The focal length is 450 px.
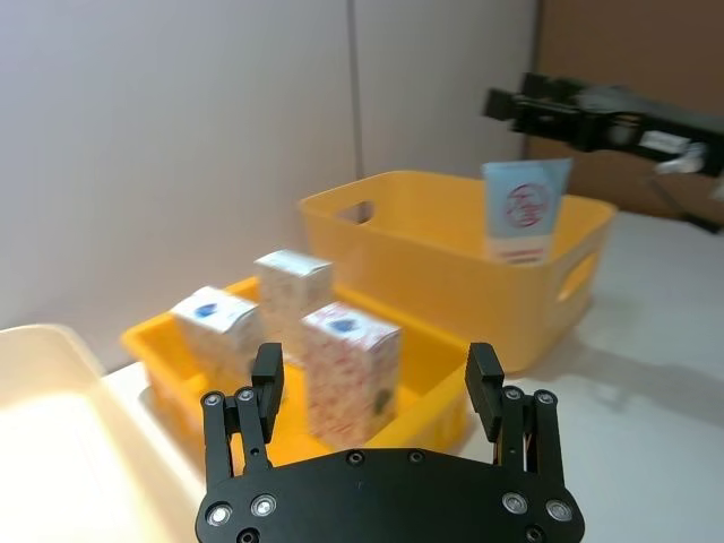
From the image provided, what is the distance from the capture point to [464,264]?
0.370 meters

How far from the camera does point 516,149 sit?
87.7 centimetres

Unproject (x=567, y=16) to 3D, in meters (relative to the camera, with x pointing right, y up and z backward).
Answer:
(0.349, 0.436, -0.746)

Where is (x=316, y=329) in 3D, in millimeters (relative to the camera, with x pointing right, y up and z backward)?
(-30, -38, -301)

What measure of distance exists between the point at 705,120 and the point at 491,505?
0.277 m

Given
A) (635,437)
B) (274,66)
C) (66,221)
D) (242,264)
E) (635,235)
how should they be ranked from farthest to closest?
(635,235) → (242,264) → (274,66) → (66,221) → (635,437)

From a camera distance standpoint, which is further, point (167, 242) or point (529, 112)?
point (167, 242)

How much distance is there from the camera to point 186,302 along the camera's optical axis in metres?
0.338

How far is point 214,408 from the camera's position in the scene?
155mm

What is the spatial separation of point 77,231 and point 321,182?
10.81 inches

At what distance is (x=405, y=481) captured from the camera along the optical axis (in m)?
0.127

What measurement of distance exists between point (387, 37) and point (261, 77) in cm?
19.6

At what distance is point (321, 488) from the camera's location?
0.124m

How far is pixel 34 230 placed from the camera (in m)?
0.359

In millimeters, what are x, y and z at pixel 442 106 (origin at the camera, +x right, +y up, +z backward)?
(125, 255, -678)

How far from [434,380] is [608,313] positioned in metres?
0.261

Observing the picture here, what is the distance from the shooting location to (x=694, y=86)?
66.3cm

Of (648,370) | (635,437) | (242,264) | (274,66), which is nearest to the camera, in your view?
(635,437)

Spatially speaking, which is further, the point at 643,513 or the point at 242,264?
the point at 242,264

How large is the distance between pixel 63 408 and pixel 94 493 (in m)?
0.104

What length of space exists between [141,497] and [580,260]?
0.392 m

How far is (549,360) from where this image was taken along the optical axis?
0.427 metres

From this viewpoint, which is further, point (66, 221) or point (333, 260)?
point (333, 260)
